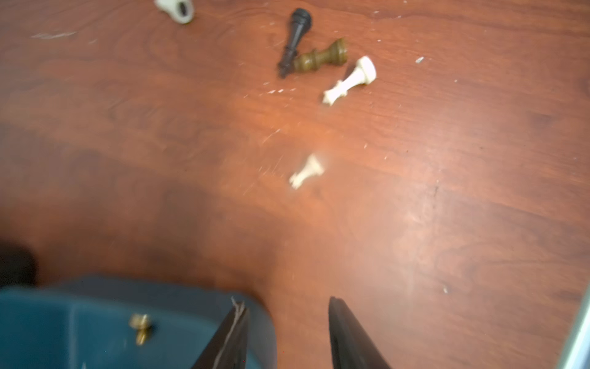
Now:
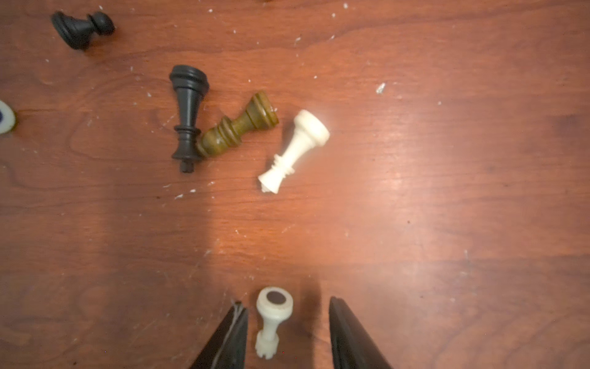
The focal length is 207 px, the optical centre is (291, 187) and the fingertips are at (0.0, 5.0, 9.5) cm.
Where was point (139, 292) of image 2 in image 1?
[232, 141]
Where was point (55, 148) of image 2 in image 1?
[208, 42]
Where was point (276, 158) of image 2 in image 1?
[338, 82]
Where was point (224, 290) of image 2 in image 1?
[281, 155]
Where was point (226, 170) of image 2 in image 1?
[304, 84]
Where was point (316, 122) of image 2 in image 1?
[371, 65]
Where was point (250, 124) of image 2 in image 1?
[329, 57]
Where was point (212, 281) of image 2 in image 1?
[275, 148]
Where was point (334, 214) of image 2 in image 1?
[361, 132]
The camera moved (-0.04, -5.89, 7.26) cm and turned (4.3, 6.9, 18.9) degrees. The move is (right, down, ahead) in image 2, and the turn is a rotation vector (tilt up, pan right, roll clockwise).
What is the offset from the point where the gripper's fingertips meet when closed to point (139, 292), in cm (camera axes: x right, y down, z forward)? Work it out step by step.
In image 1: (232, 141)
Lens distortion: small, but non-square pixels can throw off triangulation
Estimated depth ≈ 11.9 cm
Right of the camera ≈ -8.8 cm
Down from the camera ≈ 5.7 cm
From the fingertips = (right, down, depth) − fingertips = (-8.8, 5.7, 11.9) − (0.0, 5.0, 9.5) = (-8.8, 0.7, 2.4) cm
Would the fingertips close on that exact spot? no
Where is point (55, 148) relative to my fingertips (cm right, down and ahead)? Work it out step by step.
In image 1: (208, 42)
Lens distortion: small
Corrected for the turn = (208, 42) rotated by (-4.3, -6.9, -18.9) degrees = (140, 94)
Shift in x = 140 − 55 = 85 px
Pixels from centre = 140 − 291 = -151 px
Depth = (focal length × move right − pixels from centre × move ahead) / shift = (207 × (-0.04) − (-151) × 7.26) / 85 = (-8.28 − (-1096.26)) / 85 = 1087.98 / 85 = 12.8 cm
Right of the camera ≈ -14.7 cm
Down from the camera ≈ -2.3 cm
From the fingertips = (right, down, depth) − fingertips = (-14.7, -2.3, 12.8) − (0.0, 5.0, 9.5) = (-14.7, -7.3, 3.3) cm
Would the fingertips close on that exact spot? no
